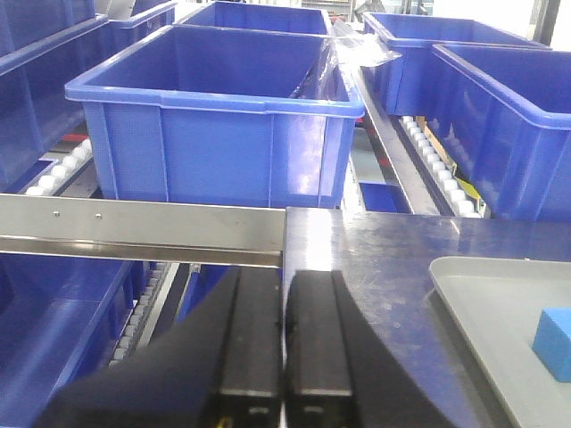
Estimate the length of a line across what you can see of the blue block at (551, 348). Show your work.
Actual span: about 4.3 cm
Endpoints: (551, 308), (551, 373)
Span in the image = 373 - 308 = 65 px
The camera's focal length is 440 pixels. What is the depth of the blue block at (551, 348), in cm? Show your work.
Depth = focal length * actual span / span in the image = 440 * 4.3 / 65 = 29.1 cm
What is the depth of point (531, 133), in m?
0.53
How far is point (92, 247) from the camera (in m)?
0.61
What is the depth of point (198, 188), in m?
0.57
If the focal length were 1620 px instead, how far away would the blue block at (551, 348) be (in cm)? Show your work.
Depth = focal length * actual span / span in the image = 1620 * 4.3 / 65 = 107.2 cm
